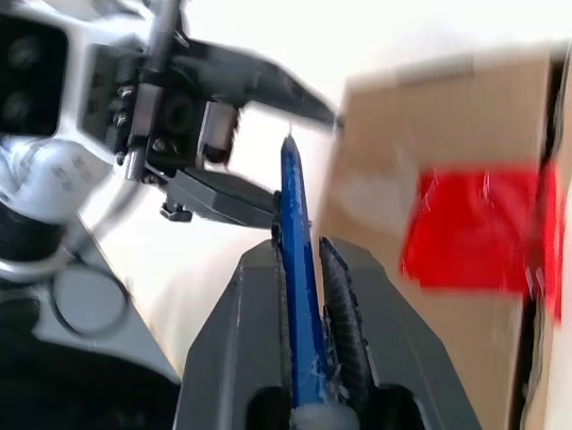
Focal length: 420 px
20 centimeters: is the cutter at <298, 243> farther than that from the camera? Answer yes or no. no
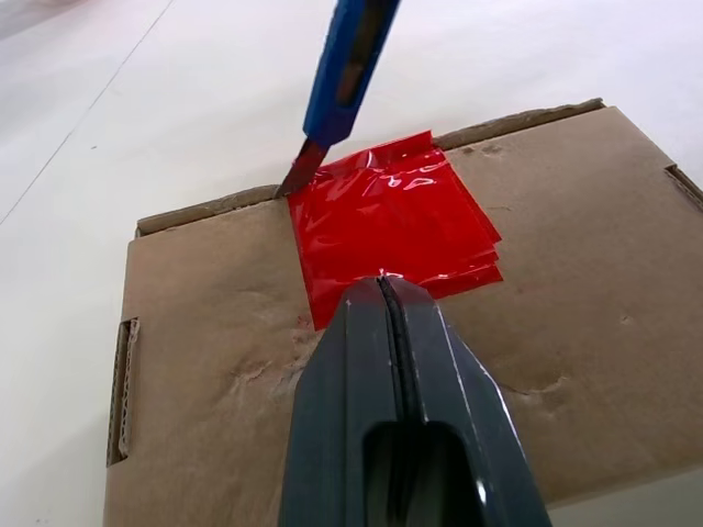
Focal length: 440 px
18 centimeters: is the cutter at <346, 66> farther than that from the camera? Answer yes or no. no
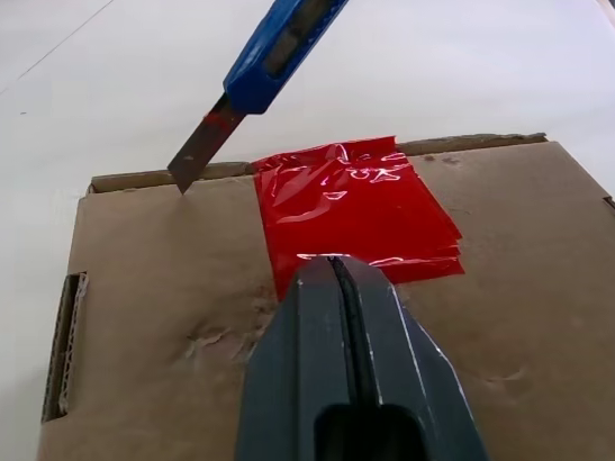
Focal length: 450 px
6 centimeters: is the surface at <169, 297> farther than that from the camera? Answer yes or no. yes
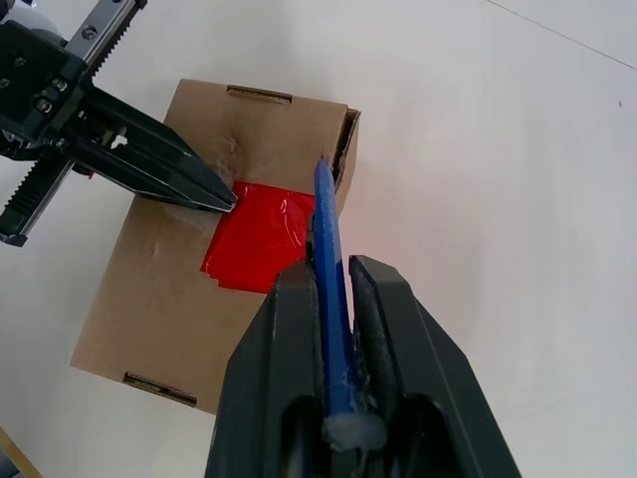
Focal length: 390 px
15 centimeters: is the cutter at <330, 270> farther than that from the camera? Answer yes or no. no
